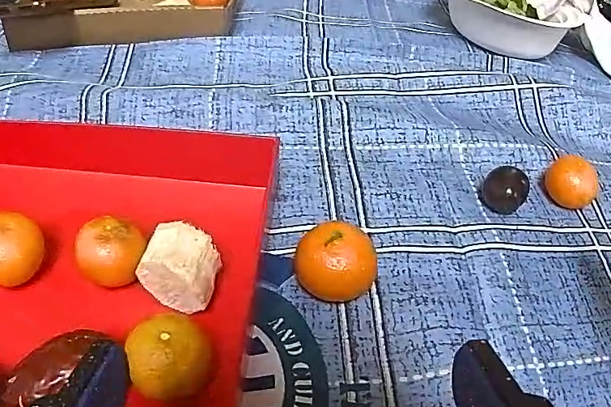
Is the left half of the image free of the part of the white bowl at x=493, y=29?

Yes

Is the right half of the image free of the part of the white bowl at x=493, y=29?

No

